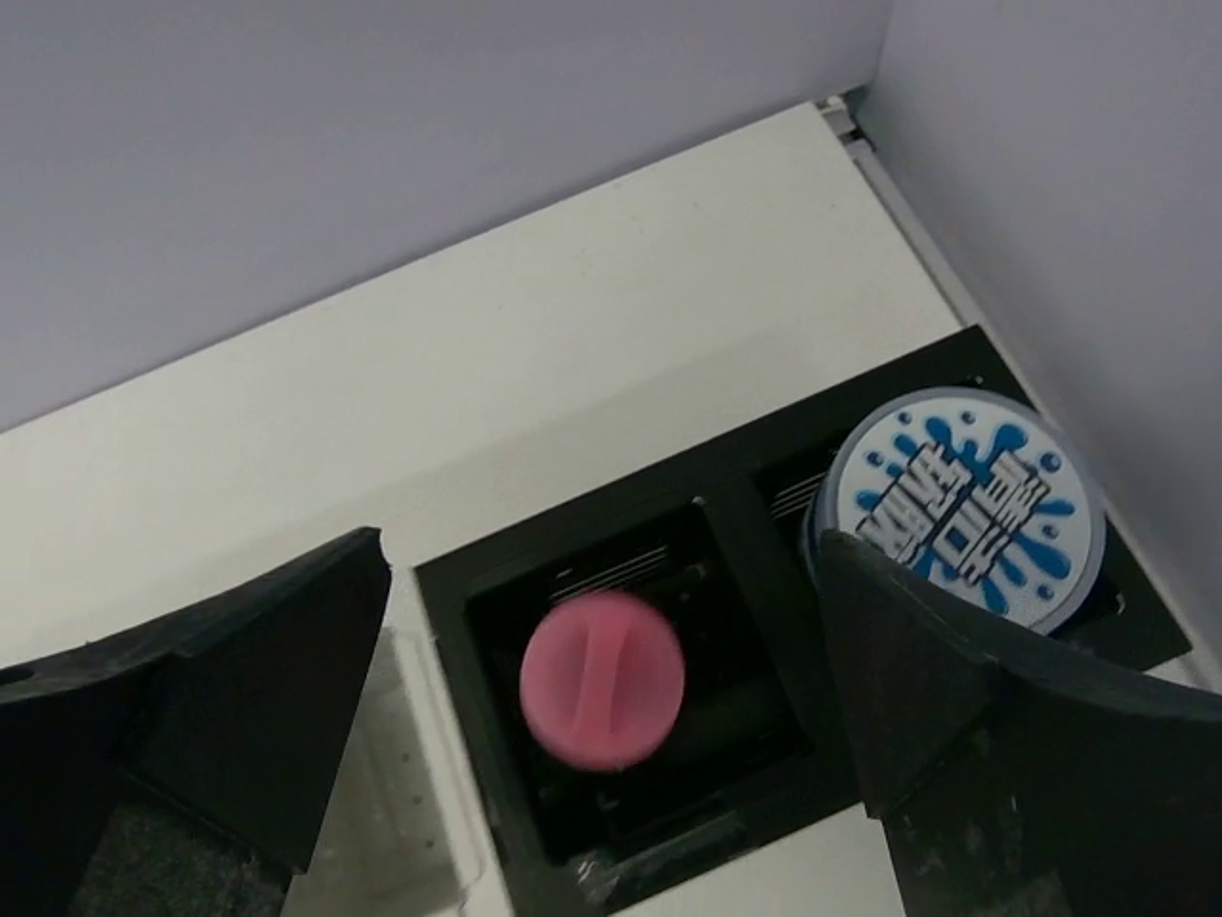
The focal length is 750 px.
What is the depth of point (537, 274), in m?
0.407
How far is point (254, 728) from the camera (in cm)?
9.8
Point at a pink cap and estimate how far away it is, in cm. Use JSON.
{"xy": [600, 688], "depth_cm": 18.4}
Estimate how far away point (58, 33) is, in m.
0.253
